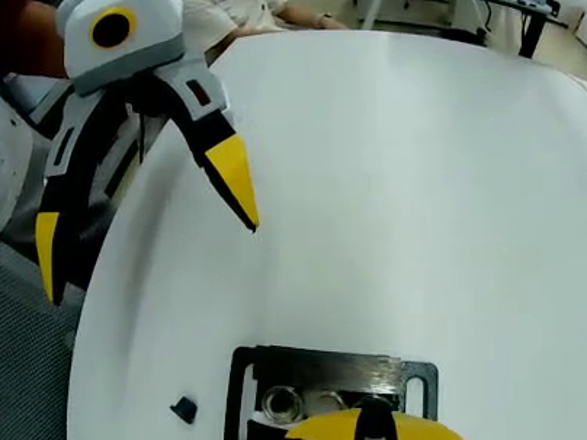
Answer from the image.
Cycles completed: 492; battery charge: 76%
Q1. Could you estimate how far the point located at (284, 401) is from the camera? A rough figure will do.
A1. 0.14m

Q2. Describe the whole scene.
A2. A robot gripper with two dark, yellow-tipped fingers reaches in from the upper left beside a large white table. A dark frame holding metallic round parts sits at the bottom edge, partly hidden by a yellow and black object, with a small dark piece lying to its left. Part of a person and some equipment can be seen in the background.

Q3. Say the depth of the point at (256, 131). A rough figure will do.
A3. 0.32m

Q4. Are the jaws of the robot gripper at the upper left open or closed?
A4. Open

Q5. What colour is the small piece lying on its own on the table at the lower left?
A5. Black or very dark

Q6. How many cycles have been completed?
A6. 492 cycles have been completed.

